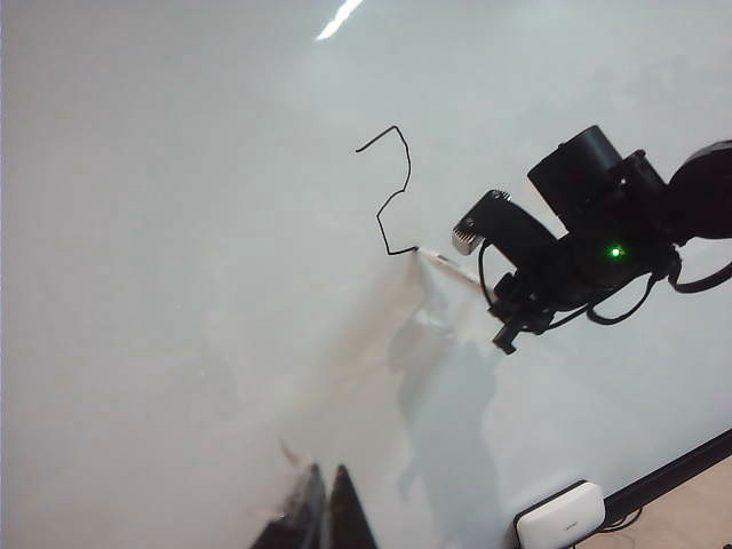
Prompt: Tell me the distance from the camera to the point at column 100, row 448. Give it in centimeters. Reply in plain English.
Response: It's about 51.0 centimeters away.

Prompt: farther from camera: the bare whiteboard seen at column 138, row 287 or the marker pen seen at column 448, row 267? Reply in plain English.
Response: The marker pen is farther.

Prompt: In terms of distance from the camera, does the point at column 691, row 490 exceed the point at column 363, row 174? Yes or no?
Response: Yes.

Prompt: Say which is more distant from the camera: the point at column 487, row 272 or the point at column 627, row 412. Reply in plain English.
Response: The farther one is the point at column 627, row 412.

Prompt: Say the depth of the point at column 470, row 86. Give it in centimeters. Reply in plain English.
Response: It's roughly 59.1 centimeters from the lens.

